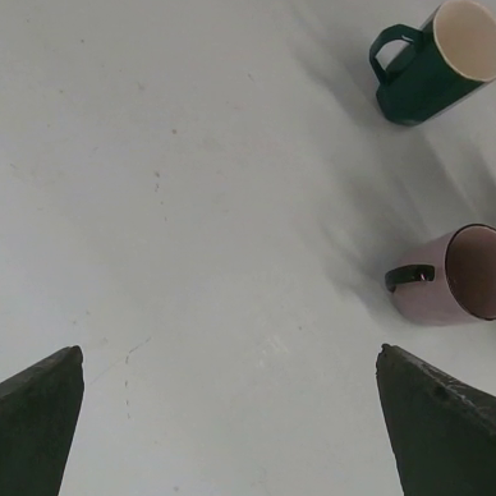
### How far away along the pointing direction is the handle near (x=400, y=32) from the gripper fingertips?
387 millimeters

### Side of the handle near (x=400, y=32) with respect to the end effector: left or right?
right

